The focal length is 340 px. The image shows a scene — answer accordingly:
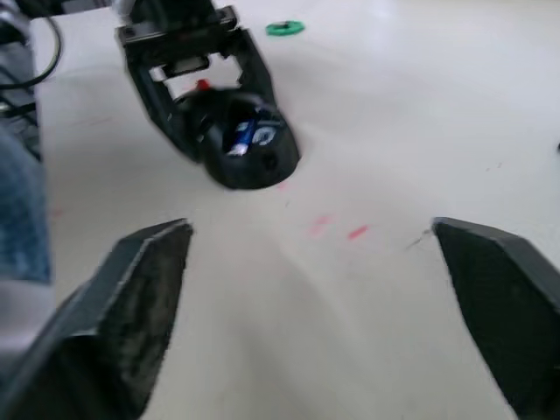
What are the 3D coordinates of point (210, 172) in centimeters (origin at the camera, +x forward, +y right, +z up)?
(20.2, -4.0, 1.9)

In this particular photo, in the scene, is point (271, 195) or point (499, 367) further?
point (271, 195)

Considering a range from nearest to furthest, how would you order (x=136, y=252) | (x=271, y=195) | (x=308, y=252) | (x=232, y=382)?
(x=136, y=252) → (x=232, y=382) → (x=308, y=252) → (x=271, y=195)

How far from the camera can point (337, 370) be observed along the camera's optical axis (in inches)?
4.64

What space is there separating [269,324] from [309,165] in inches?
4.33

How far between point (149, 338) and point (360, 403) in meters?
0.07

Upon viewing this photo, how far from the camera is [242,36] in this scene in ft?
0.76

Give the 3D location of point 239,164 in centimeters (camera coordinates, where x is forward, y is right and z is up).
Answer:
(19.0, -2.2, 2.3)

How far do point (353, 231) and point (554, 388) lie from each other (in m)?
0.11

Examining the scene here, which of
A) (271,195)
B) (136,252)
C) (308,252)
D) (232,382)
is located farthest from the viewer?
(271,195)

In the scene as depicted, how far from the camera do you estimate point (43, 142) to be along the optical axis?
262mm

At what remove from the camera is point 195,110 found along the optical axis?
209 millimetres

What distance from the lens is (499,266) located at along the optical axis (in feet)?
0.23

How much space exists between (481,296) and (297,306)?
0.07 meters

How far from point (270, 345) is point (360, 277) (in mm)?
48

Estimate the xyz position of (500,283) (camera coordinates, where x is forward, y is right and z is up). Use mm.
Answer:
(70, 46, -16)

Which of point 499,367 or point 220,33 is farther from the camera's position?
point 220,33

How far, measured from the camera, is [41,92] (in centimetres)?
33.8

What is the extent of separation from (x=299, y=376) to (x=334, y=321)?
0.083 ft

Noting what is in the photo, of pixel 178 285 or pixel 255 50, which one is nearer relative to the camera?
pixel 178 285

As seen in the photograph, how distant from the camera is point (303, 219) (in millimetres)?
178

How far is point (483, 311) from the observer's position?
77mm

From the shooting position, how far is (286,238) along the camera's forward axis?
0.550 feet
